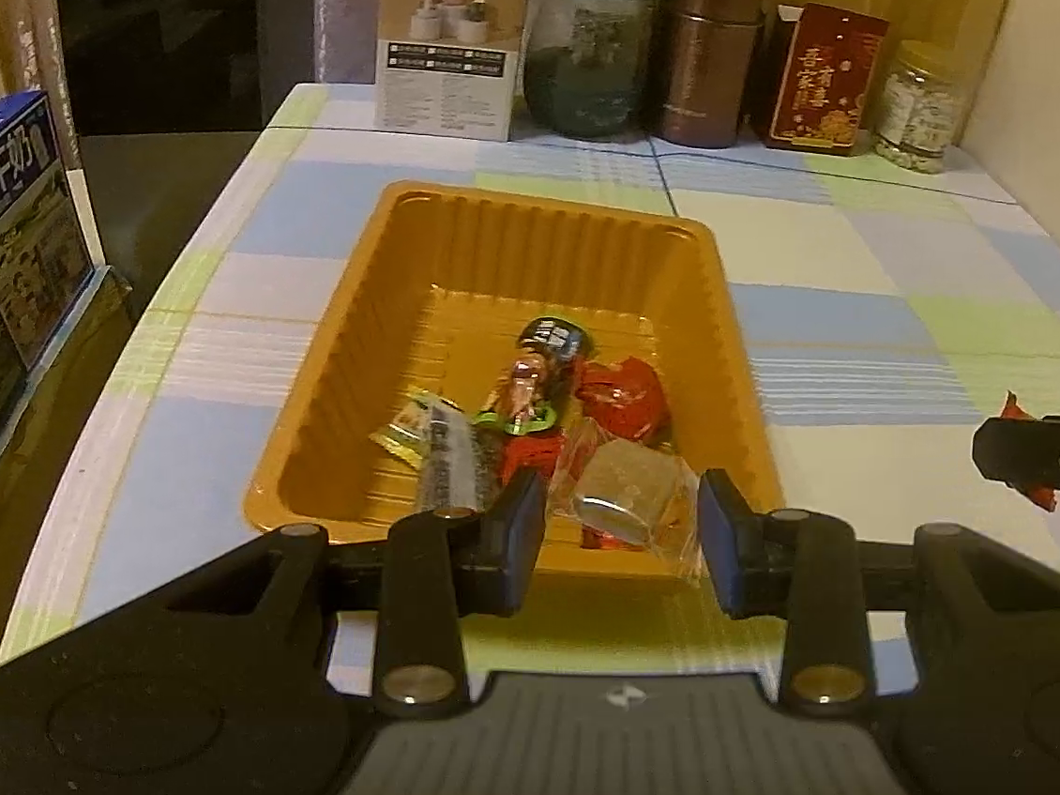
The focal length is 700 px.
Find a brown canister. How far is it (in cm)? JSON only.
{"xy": [713, 5], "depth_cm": 63.0}
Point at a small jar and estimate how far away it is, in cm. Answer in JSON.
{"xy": [916, 119], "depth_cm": 73.2}
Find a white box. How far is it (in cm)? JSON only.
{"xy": [452, 13], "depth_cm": 56.5}
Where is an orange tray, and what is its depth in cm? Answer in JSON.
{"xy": [446, 276], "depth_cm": 44.9}
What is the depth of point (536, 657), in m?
0.266
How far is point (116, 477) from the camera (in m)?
0.284
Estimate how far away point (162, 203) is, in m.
0.816
